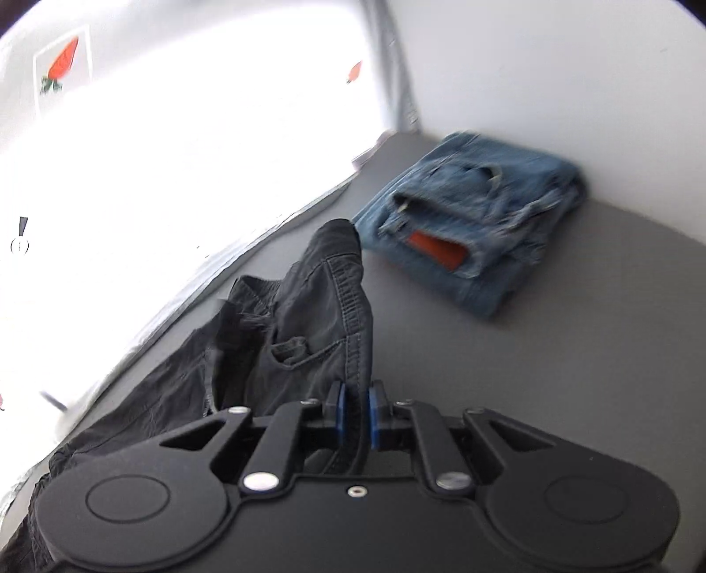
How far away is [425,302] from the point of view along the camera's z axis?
1.322 ft

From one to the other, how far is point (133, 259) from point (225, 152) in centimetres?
19.9

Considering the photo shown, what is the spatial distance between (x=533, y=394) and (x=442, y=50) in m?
0.58

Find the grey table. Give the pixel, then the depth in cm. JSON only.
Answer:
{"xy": [552, 331], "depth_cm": 32.6}

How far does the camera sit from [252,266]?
541 mm

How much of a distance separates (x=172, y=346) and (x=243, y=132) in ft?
1.13

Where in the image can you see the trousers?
(168, 397)

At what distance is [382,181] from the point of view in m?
0.60

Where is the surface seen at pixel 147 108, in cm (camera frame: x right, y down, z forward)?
(-26.5, -24.9, 28.9)

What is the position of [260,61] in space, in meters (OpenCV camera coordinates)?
(-0.150, -0.371, 0.377)

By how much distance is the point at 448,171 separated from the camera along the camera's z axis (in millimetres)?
414

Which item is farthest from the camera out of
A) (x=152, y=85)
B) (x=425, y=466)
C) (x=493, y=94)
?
(x=493, y=94)

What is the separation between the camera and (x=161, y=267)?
408 mm

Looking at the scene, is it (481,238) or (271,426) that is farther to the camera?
(481,238)

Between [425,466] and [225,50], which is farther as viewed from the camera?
[225,50]

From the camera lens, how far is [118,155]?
11.39 inches

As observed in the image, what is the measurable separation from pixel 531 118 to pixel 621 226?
22.9cm

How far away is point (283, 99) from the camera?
1.452 feet

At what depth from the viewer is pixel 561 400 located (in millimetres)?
272
